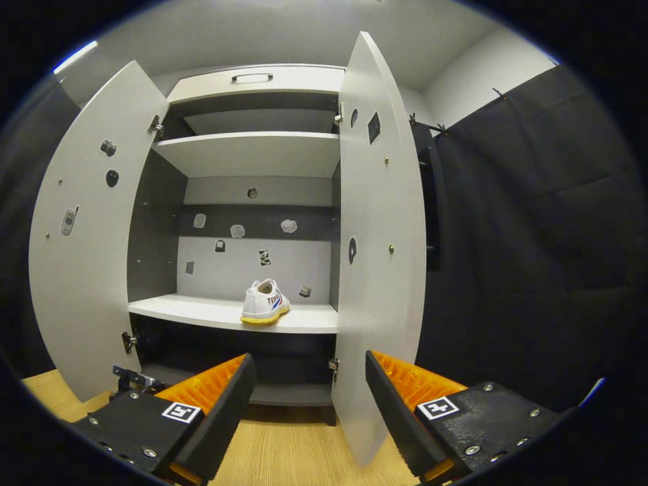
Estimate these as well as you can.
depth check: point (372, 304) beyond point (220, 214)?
No
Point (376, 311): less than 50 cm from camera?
Yes
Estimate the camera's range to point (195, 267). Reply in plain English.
Maybe 66.6 cm.
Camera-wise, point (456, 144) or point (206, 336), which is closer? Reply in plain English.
Point (206, 336), by the look of it.
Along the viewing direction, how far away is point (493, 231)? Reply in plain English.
The camera is 74.7 cm from point (493, 231).
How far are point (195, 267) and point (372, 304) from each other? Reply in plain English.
They're about 63.6 cm apart.
